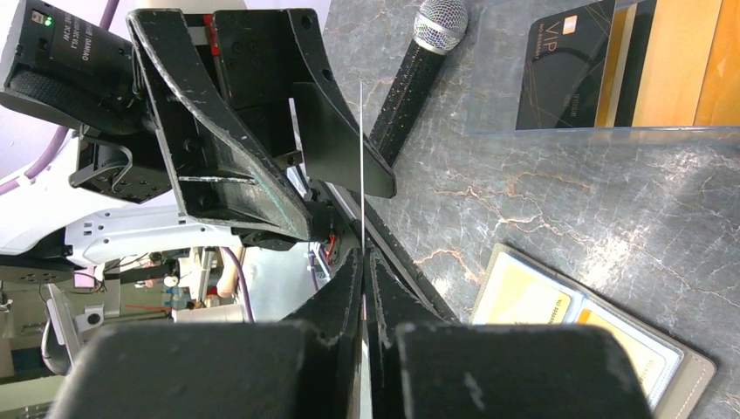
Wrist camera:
In the direction the gripper is pointing, would moving 14 cm take the fingertips beyond the card holder at [525, 287]? Write 1 for yes and 0 for no.
1
Keeping the camera still, which direction would the black credit card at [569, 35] have to move to be centred left-to-right in the image? Answer left or right.
left
The card holder at [525, 287] stays where it is. Does the black credit card need to move up or down in the image to get there?
down
Does the card holder at [525, 287] need moving right or left to be centred horizontally in the frame?
left
Does 10 cm of forward motion undershoot the black credit card, in terms of where the gripper's fingertips end up? Write 1 for yes and 0 for no.
1
